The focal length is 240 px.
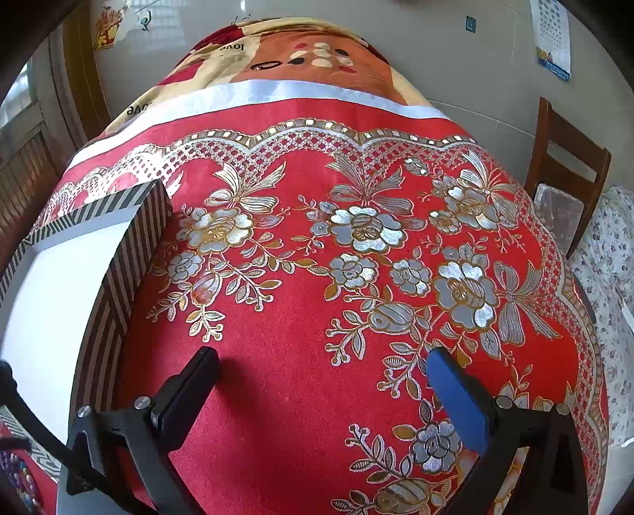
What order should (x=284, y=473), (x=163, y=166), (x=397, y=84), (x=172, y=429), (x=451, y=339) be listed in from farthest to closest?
(x=397, y=84) → (x=163, y=166) → (x=451, y=339) → (x=284, y=473) → (x=172, y=429)

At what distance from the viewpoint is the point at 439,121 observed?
21.9 centimetres

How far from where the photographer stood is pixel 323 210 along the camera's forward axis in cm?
17.4

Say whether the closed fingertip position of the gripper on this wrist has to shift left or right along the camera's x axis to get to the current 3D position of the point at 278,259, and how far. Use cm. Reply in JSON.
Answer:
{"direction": "left", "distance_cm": 2.6}

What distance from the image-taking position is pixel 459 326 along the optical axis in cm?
12.0

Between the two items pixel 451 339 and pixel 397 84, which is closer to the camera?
pixel 451 339

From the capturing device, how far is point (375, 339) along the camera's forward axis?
0.118 meters

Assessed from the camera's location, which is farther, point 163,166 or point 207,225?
point 163,166

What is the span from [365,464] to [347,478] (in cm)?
1.0

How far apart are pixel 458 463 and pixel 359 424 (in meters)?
0.056

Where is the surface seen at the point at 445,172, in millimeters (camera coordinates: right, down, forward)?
(120, -102, 193)

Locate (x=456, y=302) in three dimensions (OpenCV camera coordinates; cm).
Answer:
(8.1, 1.3, 12.9)

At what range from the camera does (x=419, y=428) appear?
0.091m

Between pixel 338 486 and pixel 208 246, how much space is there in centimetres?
16.3

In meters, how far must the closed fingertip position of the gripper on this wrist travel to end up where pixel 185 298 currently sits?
0.087

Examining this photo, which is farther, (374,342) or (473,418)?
(374,342)

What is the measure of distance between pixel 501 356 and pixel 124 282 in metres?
0.231

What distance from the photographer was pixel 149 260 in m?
0.149

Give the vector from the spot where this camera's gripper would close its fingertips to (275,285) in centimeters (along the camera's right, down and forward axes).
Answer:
(-2.6, -3.4, 0.9)

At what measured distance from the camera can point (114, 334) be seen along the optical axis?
103mm

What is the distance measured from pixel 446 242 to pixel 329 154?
12.7 cm

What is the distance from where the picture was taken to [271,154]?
8.02 inches

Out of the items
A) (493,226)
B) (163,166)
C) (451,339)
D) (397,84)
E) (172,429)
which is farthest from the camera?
(397,84)

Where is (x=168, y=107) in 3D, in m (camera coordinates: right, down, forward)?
(-0.203, -0.233, 0.219)

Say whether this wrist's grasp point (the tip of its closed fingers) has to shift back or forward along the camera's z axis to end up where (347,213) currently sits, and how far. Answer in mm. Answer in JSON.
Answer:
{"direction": "forward", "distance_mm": 43}

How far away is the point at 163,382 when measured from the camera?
0.335 feet

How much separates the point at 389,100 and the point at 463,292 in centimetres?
25.4
